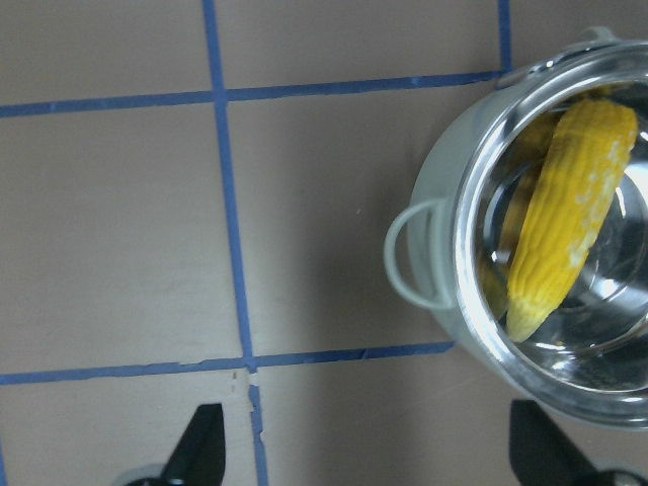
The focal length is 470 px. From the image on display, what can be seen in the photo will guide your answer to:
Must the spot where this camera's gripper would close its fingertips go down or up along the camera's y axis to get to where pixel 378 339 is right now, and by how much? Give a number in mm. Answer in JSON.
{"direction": "down", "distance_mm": 27}

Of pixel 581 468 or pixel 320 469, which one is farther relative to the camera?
pixel 320 469

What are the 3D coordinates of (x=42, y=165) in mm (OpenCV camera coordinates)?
(-240, -67, 395)

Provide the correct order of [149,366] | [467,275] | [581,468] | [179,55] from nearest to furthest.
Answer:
[581,468] < [467,275] < [179,55] < [149,366]

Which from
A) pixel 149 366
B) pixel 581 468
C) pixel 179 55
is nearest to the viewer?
pixel 581 468

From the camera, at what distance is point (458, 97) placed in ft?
1.309

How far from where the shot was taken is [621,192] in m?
0.377

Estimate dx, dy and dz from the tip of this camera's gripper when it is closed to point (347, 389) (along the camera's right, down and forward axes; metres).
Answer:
(0.007, 0.073, 0.264)

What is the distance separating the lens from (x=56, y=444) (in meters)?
0.422

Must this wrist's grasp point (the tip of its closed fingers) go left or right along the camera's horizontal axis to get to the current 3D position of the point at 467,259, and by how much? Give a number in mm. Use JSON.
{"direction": "right", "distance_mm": 72}

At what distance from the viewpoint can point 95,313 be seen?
41.0 centimetres

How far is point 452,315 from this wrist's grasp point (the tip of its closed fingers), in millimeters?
162

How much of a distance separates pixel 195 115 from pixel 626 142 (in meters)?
0.323

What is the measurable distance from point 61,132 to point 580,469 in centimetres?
42.6

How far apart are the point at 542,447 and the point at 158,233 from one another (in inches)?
13.85

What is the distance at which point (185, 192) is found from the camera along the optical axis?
0.401m

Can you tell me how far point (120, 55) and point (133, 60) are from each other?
0.42 inches

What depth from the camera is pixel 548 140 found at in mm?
354

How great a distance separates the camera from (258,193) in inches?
15.86

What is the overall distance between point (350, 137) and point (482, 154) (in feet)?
0.494

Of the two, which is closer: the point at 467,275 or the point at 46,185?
the point at 467,275

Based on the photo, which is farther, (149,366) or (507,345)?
(149,366)

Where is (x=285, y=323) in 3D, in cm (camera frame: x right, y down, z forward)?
(-3.7, 7.0, 41.6)

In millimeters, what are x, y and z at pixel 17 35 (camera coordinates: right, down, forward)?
(-255, -172, 384)

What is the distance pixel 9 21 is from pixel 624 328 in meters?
0.558

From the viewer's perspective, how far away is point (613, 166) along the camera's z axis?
31.5 centimetres

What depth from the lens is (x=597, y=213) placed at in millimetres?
318
